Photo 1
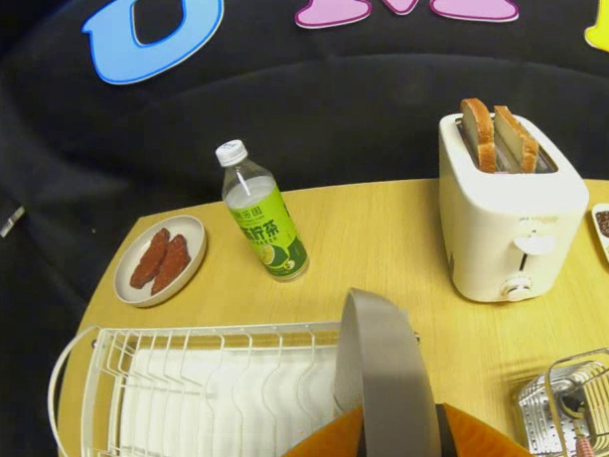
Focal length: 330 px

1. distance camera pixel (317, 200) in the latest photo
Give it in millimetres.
Approximately 547 mm.
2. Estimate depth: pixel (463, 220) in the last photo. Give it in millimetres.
It's about 260 mm away.
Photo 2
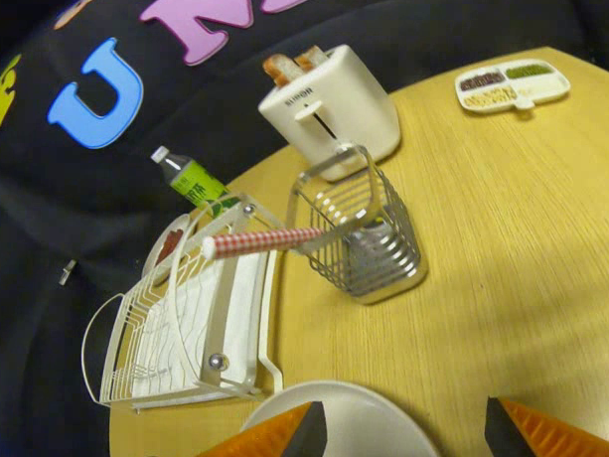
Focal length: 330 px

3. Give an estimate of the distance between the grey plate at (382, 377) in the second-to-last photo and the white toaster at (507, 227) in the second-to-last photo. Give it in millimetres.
Roughly 197 mm.
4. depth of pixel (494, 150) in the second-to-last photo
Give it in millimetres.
The depth is 252 mm.
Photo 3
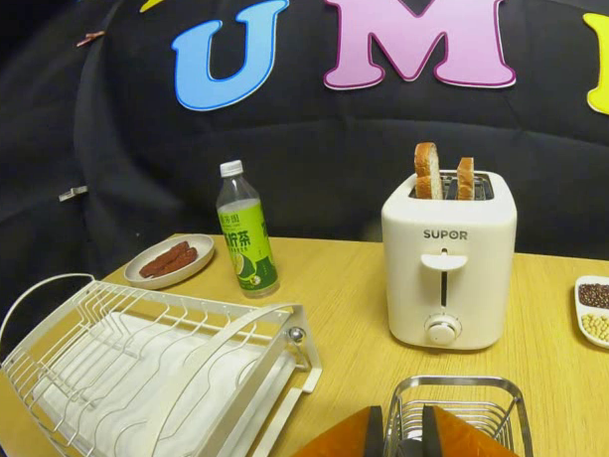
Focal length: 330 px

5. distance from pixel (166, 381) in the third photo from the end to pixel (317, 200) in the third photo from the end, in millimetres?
approx 390 mm
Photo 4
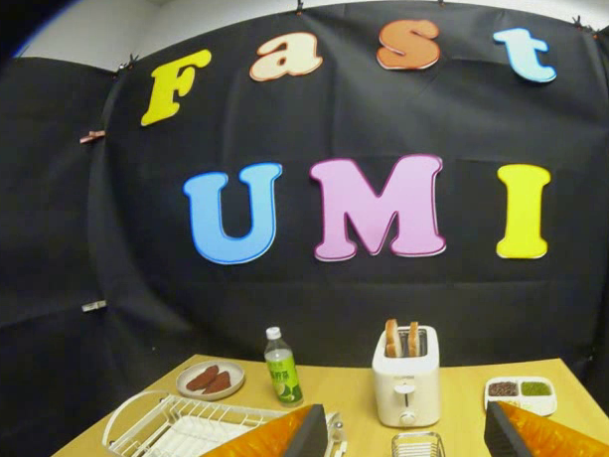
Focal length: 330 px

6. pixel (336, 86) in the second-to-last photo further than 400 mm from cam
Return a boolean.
true
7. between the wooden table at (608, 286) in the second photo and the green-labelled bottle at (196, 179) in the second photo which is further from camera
The green-labelled bottle.
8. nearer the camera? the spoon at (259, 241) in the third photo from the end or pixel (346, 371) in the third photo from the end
It's the spoon at (259, 241) in the third photo from the end.
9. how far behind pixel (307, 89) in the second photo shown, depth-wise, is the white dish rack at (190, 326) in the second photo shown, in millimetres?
By about 103 mm.
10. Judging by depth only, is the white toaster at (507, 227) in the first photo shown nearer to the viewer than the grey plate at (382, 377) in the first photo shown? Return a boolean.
false
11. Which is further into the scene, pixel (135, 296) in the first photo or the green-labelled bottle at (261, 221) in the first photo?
The farther one is pixel (135, 296) in the first photo.
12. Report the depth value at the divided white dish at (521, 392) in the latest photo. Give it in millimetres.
Roughly 469 mm from the viewpoint.
